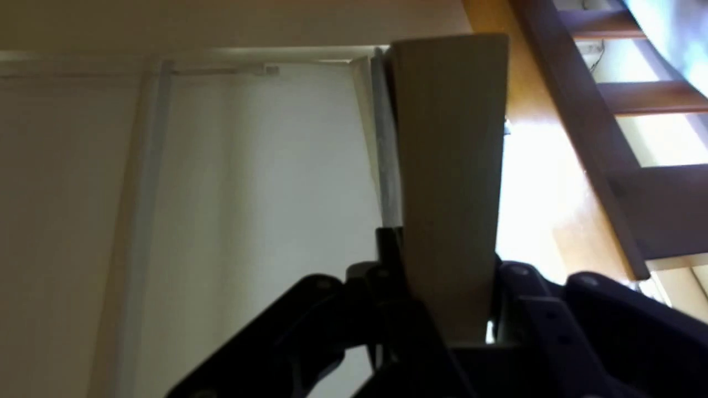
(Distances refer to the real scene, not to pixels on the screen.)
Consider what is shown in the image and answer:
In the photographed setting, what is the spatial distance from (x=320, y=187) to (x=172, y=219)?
13.4 cm

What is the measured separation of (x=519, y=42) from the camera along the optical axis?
37.1cm

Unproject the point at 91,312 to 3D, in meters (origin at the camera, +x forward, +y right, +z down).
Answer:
(0.313, -0.204, 0.086)

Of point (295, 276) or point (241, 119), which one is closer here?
point (295, 276)

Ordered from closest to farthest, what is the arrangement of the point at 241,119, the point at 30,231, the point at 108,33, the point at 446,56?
1. the point at 446,56
2. the point at 30,231
3. the point at 241,119
4. the point at 108,33

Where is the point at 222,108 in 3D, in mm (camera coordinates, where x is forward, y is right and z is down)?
(421, -140, -97)

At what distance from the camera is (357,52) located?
19.53 inches

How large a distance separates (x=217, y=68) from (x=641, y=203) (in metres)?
0.418

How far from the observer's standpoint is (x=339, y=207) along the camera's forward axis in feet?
1.248

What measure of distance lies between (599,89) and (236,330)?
381 millimetres

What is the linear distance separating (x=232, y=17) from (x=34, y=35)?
0.703 feet

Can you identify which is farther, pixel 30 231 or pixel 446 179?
pixel 30 231

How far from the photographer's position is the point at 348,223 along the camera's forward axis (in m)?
0.373

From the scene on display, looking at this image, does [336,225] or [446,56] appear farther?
[336,225]

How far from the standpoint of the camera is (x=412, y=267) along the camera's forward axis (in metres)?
0.121

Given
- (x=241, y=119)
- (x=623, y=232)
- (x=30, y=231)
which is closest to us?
(x=623, y=232)

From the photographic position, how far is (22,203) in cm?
35.1

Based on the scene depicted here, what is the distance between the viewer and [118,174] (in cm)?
37.1

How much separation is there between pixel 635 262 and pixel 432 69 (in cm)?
25.8

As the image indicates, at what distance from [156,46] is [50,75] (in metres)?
0.108

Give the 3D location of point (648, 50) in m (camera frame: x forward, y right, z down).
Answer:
(0.431, 0.310, -0.161)

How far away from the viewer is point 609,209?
0.297 meters

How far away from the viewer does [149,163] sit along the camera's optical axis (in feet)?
1.238
